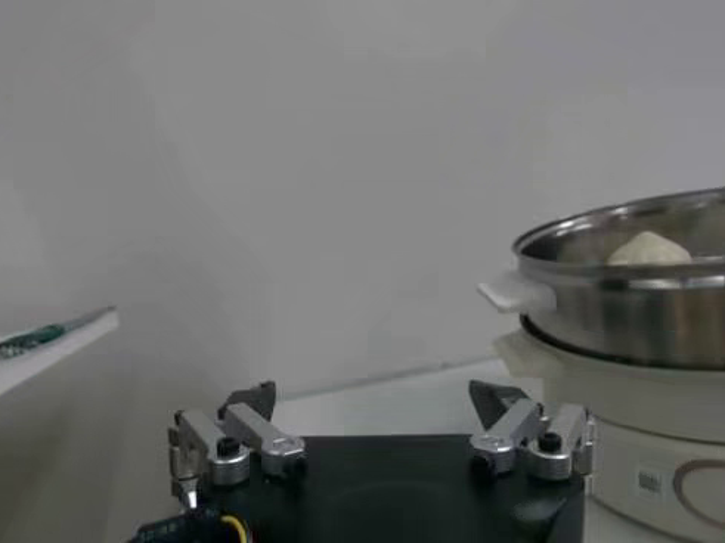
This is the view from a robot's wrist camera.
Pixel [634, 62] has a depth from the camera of sixty-nine centimetres.
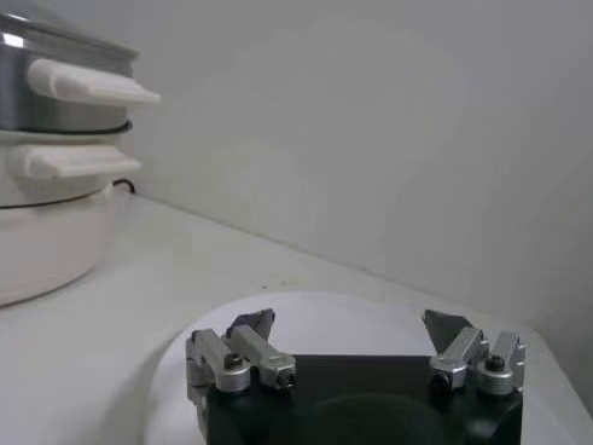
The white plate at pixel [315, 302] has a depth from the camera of forty-two centimetres.
